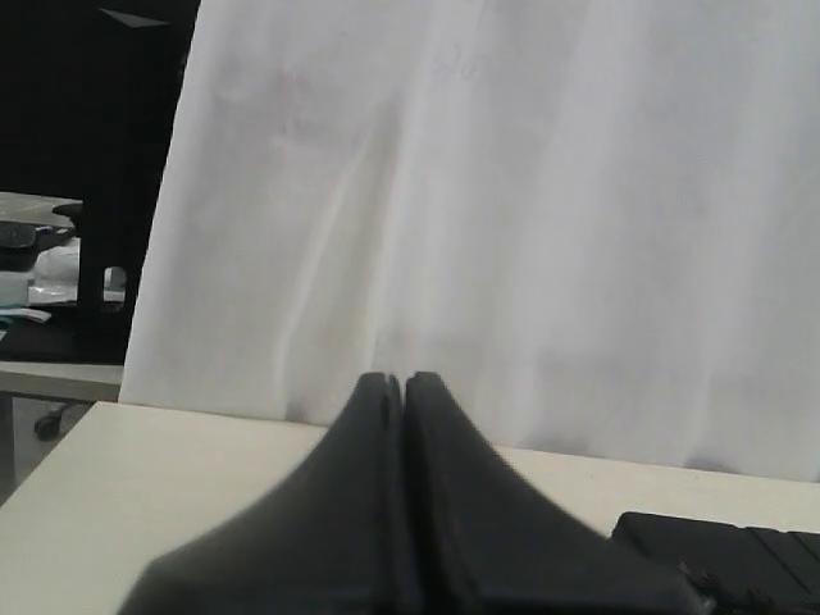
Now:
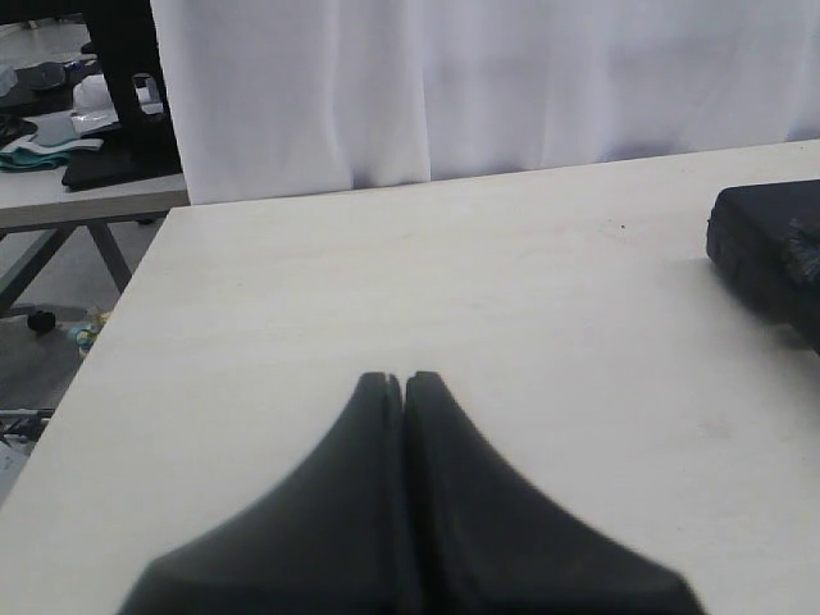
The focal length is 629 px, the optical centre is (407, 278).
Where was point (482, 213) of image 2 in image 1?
hidden
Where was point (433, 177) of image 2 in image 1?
hidden
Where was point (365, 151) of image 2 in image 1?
[306, 388]
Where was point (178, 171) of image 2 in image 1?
[120, 363]
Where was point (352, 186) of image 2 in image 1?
[285, 418]
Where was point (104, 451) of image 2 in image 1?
out of view
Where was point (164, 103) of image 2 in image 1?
[129, 293]
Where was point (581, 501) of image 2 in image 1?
out of view
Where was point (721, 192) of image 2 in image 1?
[623, 515]
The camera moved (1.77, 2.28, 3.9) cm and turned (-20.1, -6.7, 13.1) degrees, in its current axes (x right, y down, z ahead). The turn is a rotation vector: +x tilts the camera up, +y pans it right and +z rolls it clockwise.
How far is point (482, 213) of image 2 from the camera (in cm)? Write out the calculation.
Match in image 1: hidden, so can't triangulate
Depth by eye ≈ 61.6 cm
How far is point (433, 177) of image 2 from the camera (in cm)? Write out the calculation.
Match in image 1: hidden, so can't triangulate
Depth by eye ≈ 70.0 cm
